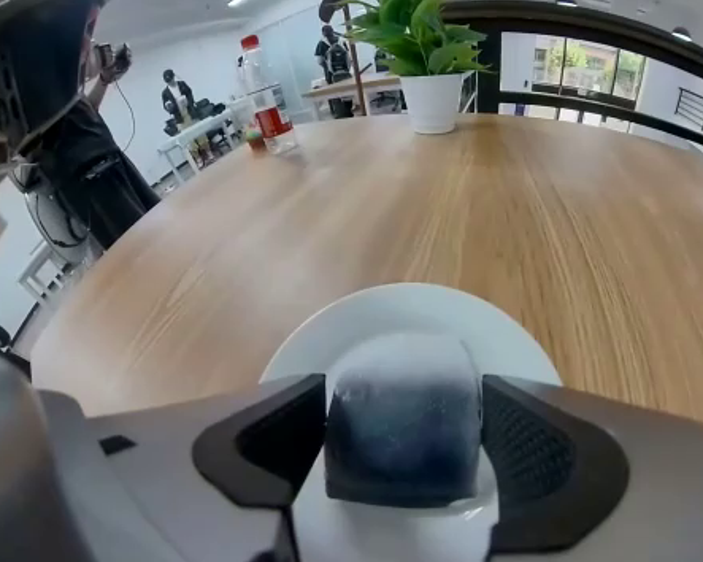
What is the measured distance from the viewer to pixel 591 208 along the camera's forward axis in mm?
155

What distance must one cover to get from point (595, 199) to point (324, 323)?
288mm

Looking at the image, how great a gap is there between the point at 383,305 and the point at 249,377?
9.6 cm

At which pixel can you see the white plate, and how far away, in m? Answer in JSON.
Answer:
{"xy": [410, 305], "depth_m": 0.134}

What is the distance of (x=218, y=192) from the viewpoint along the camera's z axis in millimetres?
389

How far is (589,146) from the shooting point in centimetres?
23.3

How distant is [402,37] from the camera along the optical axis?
24.2cm

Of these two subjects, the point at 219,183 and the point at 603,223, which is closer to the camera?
the point at 603,223

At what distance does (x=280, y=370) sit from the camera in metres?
0.138

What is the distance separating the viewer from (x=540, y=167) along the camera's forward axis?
21.8 centimetres

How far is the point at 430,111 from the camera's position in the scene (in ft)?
1.045

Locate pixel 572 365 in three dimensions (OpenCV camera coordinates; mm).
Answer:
(115, 50, 93)

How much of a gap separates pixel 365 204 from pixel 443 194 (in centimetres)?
8.2

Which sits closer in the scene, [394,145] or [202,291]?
[202,291]

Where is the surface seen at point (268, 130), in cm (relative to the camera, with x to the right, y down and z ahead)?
(-17.1, -28.6, 41.9)

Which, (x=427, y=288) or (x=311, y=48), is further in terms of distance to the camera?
(x=311, y=48)

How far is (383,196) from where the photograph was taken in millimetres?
246

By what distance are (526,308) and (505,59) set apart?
298.84 inches
